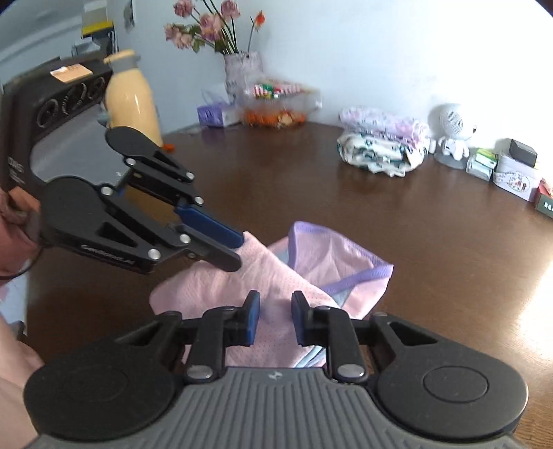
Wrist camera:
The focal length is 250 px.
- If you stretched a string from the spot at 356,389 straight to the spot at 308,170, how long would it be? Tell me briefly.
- It comes to 41.8 cm.
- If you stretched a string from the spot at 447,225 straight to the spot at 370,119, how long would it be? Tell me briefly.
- It comes to 21.2 cm.
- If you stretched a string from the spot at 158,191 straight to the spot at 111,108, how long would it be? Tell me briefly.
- It comes to 57.2 cm.
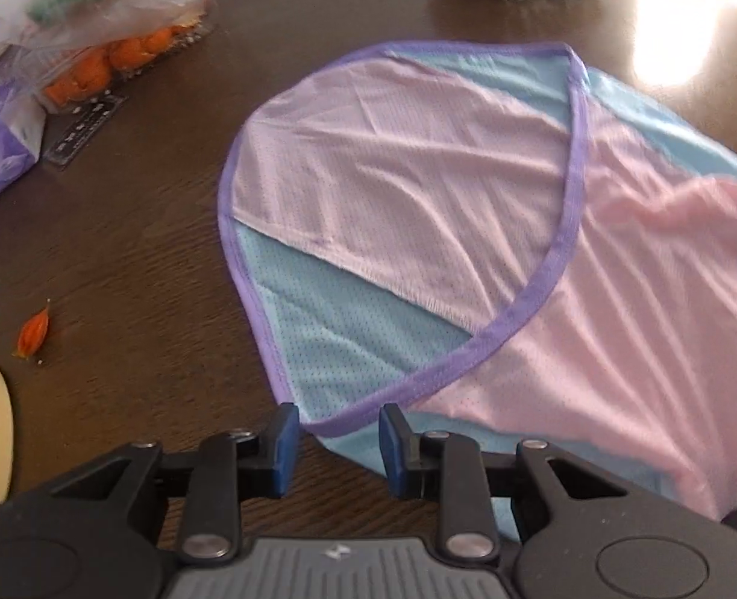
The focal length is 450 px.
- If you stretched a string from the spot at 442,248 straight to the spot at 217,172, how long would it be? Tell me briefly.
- It comes to 15.6 cm.
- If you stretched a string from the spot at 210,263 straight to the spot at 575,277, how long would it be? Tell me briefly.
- It comes to 19.4 cm.
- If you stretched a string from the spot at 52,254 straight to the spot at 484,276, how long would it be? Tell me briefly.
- It comes to 29.3 cm.
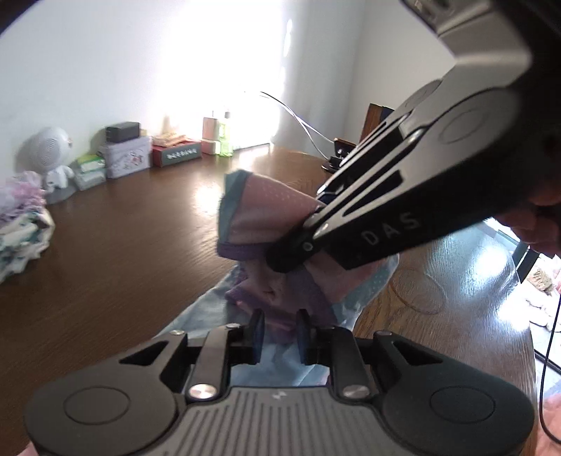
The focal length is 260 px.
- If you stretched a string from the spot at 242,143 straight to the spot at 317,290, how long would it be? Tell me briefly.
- It comes to 56.4 cm.
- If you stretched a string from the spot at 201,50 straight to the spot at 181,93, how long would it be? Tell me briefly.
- It comes to 12.5 cm.
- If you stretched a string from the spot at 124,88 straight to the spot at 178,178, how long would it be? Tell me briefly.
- It comes to 25.8 cm.
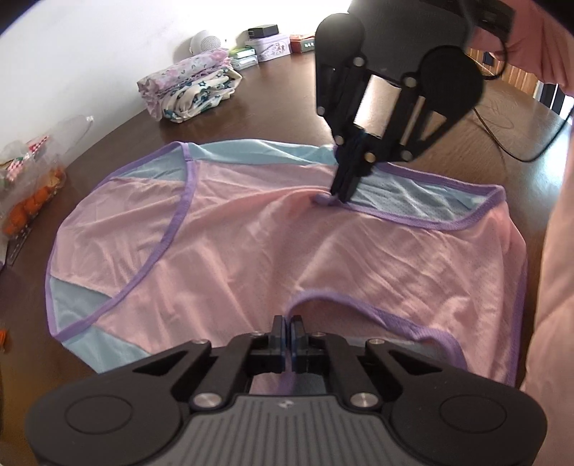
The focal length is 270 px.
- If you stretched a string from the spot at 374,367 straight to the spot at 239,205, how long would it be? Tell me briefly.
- It comes to 19.4 cm.
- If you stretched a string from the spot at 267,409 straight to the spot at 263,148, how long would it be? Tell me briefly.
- It comes to 27.9 cm.
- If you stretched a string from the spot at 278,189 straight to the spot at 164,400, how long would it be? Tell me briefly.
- It comes to 21.3 cm.
